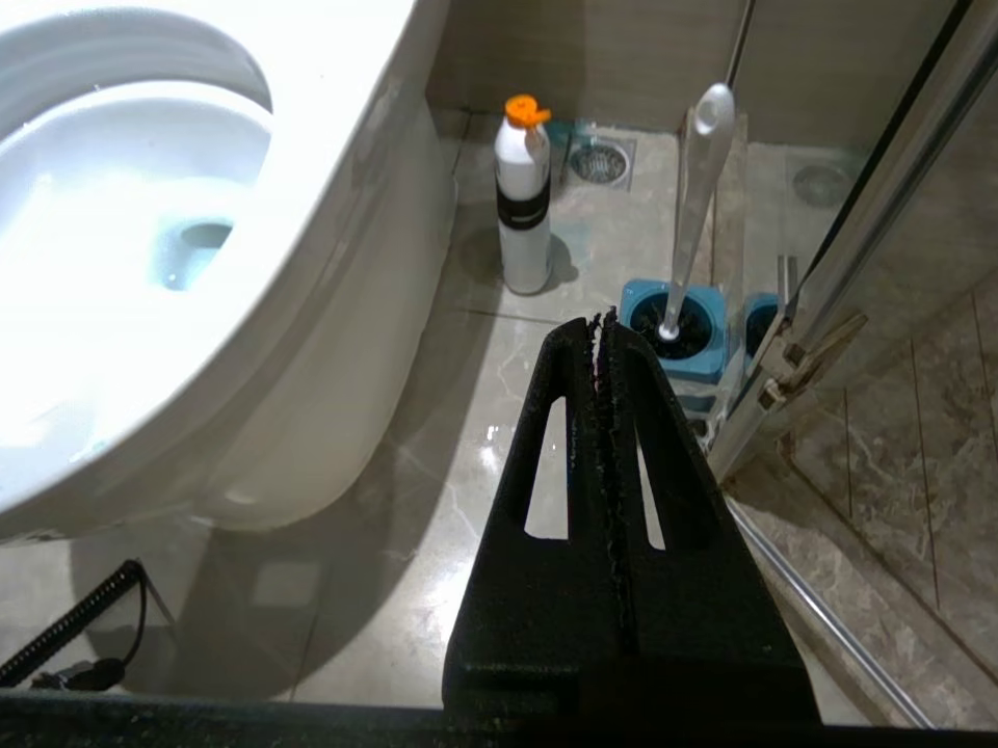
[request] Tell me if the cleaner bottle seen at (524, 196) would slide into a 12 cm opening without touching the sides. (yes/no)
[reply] Yes
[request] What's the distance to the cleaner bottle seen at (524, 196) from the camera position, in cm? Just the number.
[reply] 71.2
